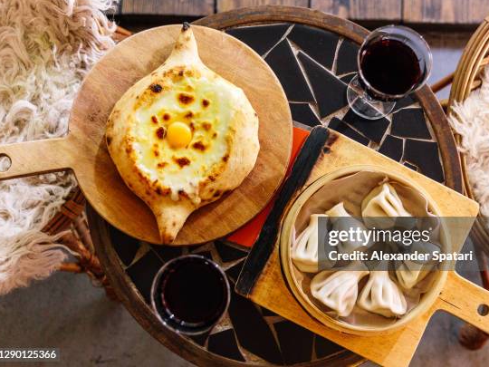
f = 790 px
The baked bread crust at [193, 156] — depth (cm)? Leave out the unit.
112.8
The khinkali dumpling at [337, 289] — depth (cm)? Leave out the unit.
99.2
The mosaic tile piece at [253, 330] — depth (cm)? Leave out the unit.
118.2
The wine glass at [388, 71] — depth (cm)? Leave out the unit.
118.6
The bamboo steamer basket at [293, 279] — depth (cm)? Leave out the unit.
99.9
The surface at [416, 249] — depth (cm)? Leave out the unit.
99.8
